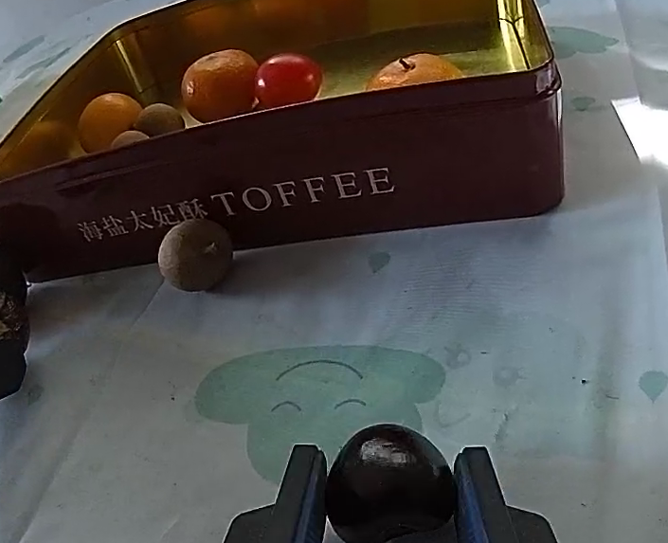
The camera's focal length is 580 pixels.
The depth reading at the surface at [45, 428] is 17.2 centimeters.
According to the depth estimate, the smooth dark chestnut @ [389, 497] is 10.7 centimeters from the camera.
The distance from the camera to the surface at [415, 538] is 11.9 centimeters.
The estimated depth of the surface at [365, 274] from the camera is 18.2 centimeters.
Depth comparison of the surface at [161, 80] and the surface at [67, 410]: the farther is the surface at [161, 80].
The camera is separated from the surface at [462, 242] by 18.1 centimeters.
